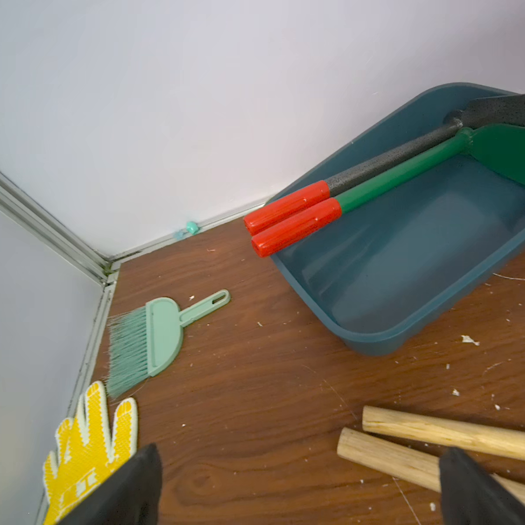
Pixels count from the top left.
1. How far is the green shaft from where the fingertips are?
(A) 73 cm
(B) 19 cm
(C) 37 cm
C
2. How far is the handle seen at column 215, row 301 from where the fingertips are?
(A) 61 cm
(B) 107 cm
(C) 35 cm
(D) 187 cm
C
3. How far is the mint green plastic hand brush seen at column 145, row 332 from where the fingertips are?
(A) 24 cm
(B) 39 cm
B
